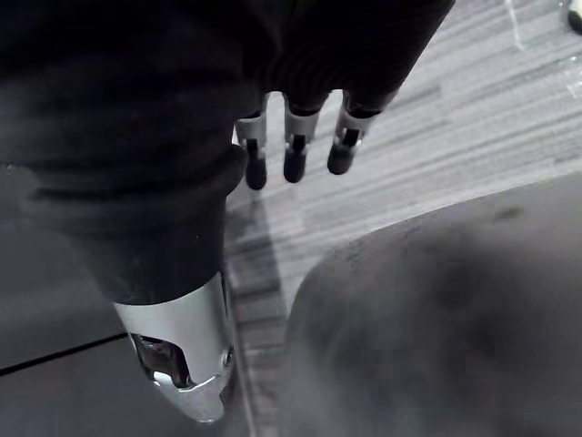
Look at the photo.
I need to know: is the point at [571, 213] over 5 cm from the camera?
Yep
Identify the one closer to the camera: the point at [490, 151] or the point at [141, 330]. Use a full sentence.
Of the two, the point at [490, 151] and the point at [141, 330], the one nearest the camera is the point at [141, 330].
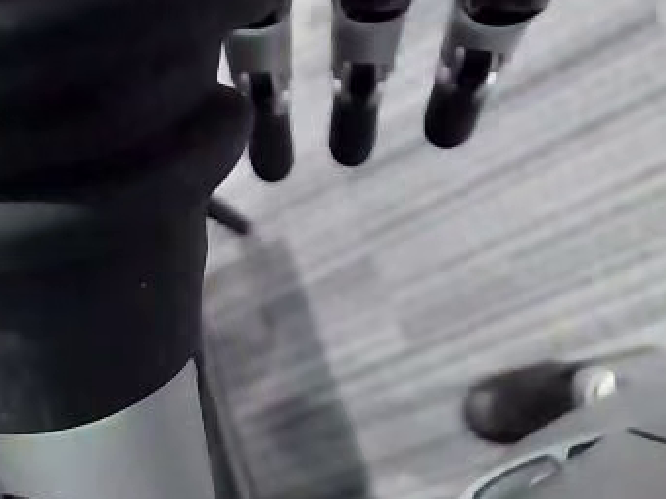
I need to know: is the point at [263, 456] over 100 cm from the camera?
Nope
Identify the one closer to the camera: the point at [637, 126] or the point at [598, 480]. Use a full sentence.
Of the two, the point at [637, 126] and the point at [598, 480], the one nearest the camera is the point at [598, 480].
